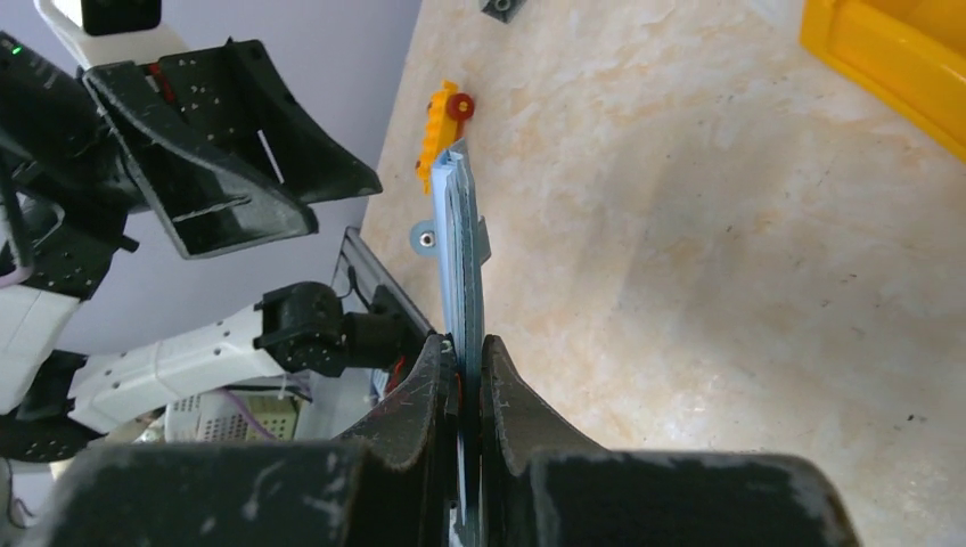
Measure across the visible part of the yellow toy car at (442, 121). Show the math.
Actual size: about 9.4 cm
Opposite edges: (416, 170), (459, 92)
Size in pixels = sqrt((459 - 416)^2 + (170 - 92)^2) = 89 px
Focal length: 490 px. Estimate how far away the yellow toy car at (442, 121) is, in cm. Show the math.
Depth = focal length * actual size / size in pixels = 490 * 9.4 / 89 = 51.8 cm
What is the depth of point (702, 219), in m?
0.275
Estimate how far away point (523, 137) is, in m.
0.431
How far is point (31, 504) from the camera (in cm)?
67.9
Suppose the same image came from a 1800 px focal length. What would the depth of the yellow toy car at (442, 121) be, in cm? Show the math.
Depth = focal length * actual size / size in pixels = 1800 * 9.4 / 89 = 190.1 cm
